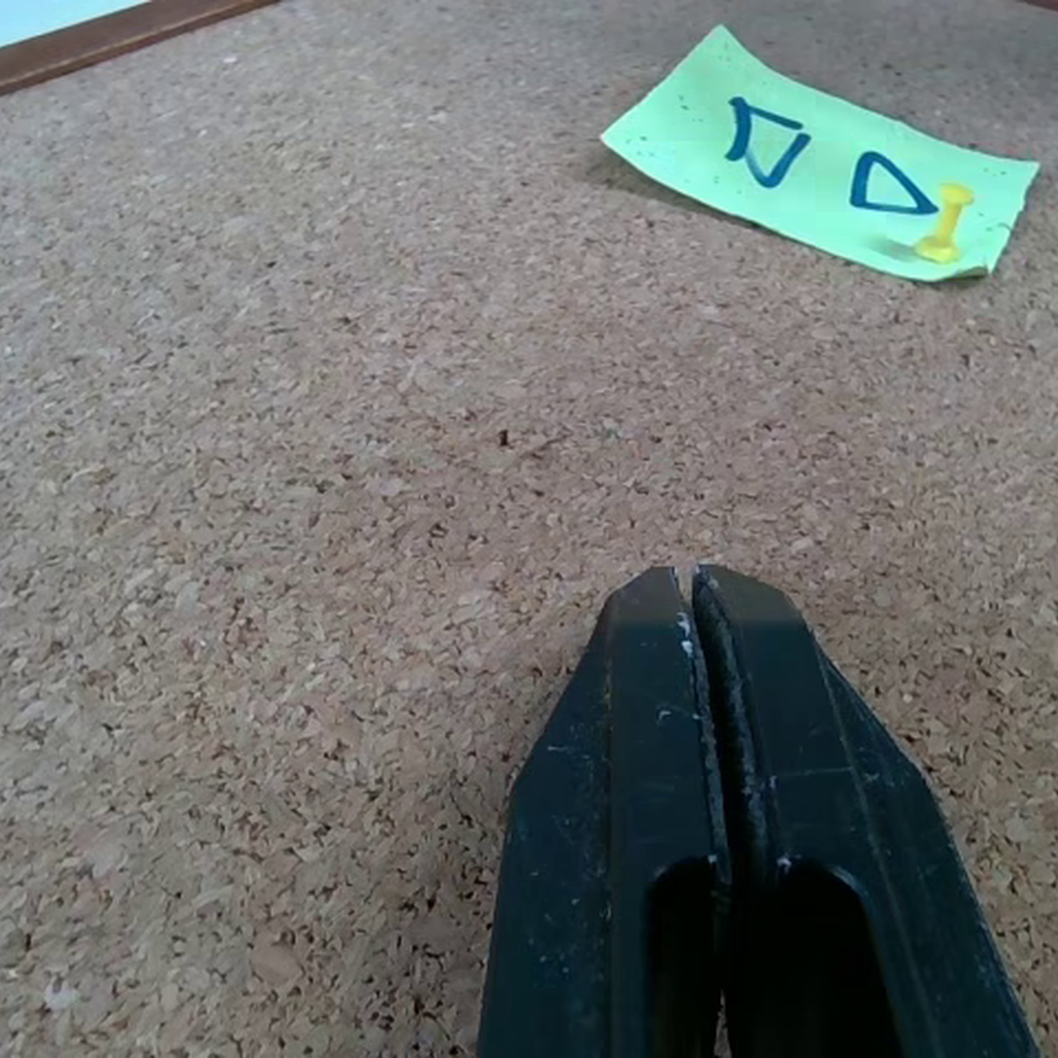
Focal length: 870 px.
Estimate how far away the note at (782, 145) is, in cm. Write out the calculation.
Physical size ≈ 7.9 cm
Edge pixels: (654, 89), (1005, 243)
Apparent size = √((1005 − 654)² + (243 − 89)²) = 383 px
Depth = focal length × physical size / apparent size = 870 × 7.9 / 383 = 17.9 cm
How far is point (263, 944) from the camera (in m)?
0.08
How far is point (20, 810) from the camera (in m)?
0.09
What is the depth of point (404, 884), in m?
0.09
